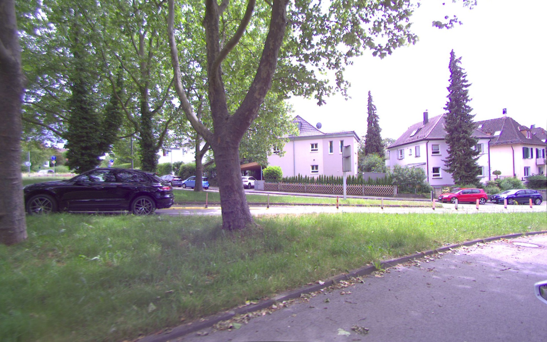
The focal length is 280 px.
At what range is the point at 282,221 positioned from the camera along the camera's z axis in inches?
294

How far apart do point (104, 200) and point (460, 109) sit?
123 ft

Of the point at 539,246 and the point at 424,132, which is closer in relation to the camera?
the point at 539,246

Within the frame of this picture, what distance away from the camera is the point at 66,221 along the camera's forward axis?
6.73 m

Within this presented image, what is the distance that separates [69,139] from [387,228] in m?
23.0

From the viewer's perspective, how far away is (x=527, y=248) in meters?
6.00

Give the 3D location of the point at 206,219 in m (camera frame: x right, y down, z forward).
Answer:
(-1.84, 1.19, 7.52)

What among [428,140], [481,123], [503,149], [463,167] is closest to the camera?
[463,167]

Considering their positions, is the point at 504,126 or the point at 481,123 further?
the point at 481,123

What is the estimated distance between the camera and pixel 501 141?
43105mm

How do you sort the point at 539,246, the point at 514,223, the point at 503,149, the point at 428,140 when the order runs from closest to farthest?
the point at 539,246
the point at 514,223
the point at 428,140
the point at 503,149

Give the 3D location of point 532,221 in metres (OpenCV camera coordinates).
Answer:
(7.77, 1.40, 8.48)

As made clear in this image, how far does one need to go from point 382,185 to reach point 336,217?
25623 mm

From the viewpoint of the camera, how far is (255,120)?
788cm

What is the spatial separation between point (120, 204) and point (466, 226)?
1015 cm

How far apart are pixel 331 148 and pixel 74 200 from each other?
3185 centimetres

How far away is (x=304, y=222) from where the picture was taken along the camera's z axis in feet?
24.0

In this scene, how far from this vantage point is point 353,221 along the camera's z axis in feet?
25.5

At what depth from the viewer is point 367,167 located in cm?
3983

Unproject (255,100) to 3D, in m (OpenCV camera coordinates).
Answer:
(-0.44, -1.52, 6.10)

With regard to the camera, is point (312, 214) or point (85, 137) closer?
point (312, 214)

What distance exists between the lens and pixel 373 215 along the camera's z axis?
8647 millimetres

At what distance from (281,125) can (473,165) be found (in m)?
25.1
